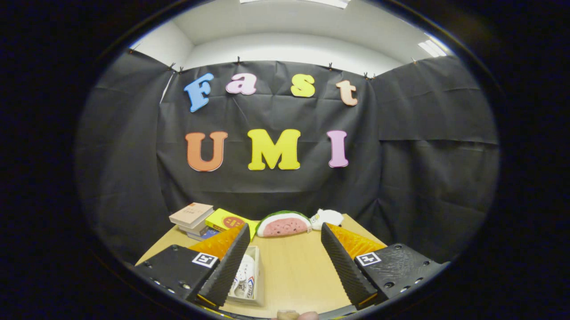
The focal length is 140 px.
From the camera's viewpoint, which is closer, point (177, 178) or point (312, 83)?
point (177, 178)

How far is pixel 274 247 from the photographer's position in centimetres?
56.1

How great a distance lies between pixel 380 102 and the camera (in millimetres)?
993

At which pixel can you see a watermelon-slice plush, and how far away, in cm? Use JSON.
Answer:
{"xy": [283, 224], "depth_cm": 65.7}

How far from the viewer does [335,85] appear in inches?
40.00

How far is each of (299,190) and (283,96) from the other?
0.80 meters

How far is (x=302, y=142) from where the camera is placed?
0.99 meters

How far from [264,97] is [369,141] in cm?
92.3

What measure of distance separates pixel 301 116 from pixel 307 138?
0.610 ft

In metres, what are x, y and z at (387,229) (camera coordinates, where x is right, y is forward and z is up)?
(0.832, 0.864, -0.644)

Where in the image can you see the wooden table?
[294, 271]

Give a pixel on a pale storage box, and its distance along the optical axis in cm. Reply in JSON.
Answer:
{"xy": [257, 266], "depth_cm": 30.2}

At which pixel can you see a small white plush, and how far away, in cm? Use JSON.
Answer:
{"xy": [327, 217], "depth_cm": 70.6}

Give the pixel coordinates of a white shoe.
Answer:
(243, 277)

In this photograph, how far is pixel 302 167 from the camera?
38.90 inches

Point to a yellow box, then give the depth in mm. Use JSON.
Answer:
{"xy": [225, 220], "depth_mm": 642}

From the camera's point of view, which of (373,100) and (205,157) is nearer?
(205,157)

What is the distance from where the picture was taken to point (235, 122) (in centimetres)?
93.1

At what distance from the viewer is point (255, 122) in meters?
0.95

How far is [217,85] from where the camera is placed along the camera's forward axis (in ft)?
2.92

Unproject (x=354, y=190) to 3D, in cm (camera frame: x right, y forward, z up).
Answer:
(51.8, 103.5, -25.5)

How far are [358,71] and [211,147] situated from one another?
5.205ft
